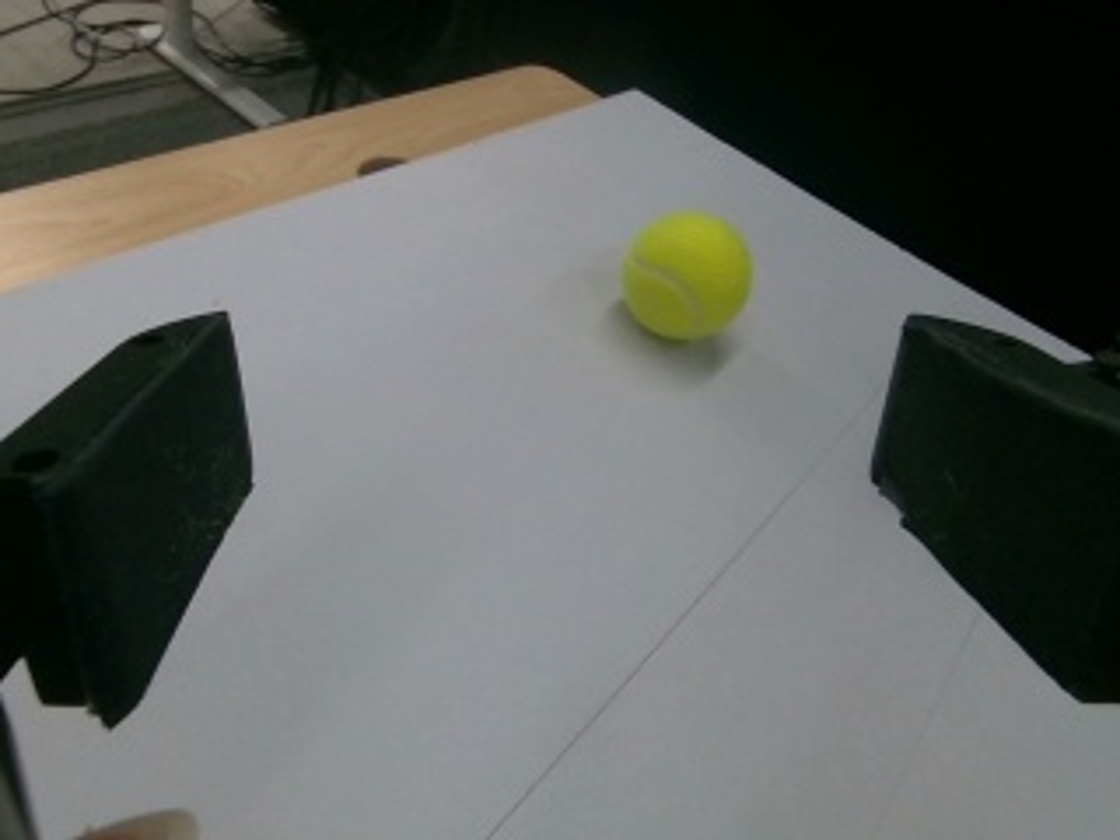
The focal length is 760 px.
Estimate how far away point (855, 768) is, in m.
0.269
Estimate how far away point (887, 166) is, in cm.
93.4
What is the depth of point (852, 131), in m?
0.970
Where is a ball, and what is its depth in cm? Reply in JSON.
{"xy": [684, 274], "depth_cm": 37.2}
